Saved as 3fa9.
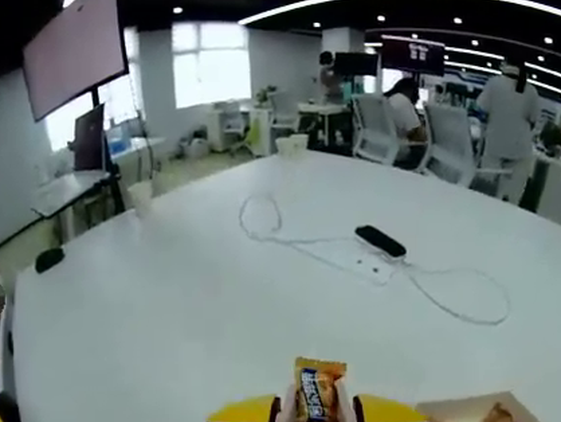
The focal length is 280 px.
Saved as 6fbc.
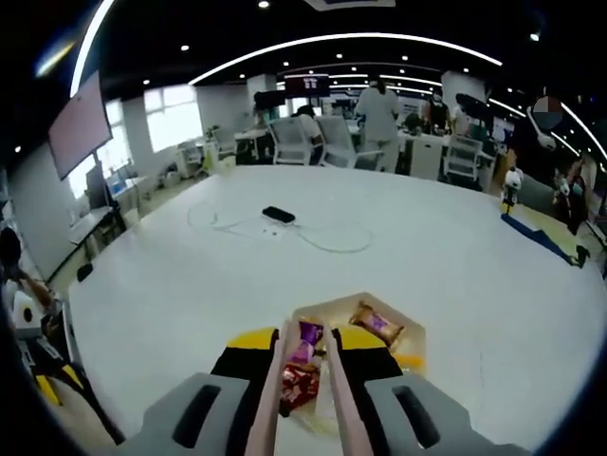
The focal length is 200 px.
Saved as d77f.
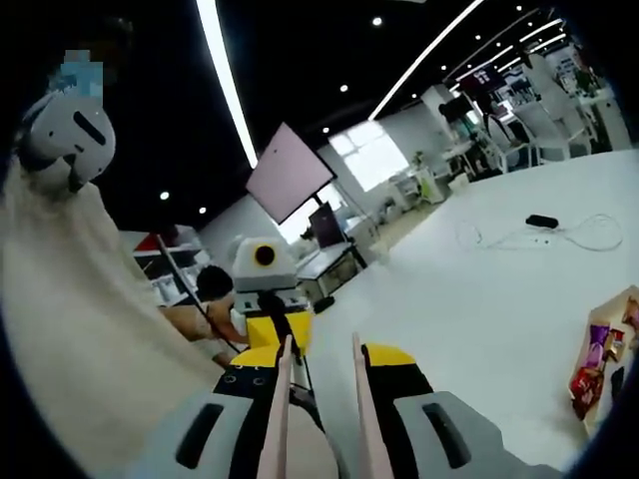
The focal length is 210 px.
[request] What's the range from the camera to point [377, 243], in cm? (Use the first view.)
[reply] The camera is 48.7 cm from point [377, 243].
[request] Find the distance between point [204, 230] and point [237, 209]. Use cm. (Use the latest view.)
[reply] It comes to 101.0 cm.
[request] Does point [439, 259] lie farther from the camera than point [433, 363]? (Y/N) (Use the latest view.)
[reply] Y
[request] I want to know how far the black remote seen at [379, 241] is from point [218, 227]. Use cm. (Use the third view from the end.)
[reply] About 34.4 cm apart.
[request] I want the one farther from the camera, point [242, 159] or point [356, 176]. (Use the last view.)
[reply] That would be point [356, 176].
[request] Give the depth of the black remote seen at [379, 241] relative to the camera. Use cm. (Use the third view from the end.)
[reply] That's 49.2 cm.
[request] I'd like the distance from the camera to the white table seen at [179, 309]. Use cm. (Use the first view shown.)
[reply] Around 39.3 cm.
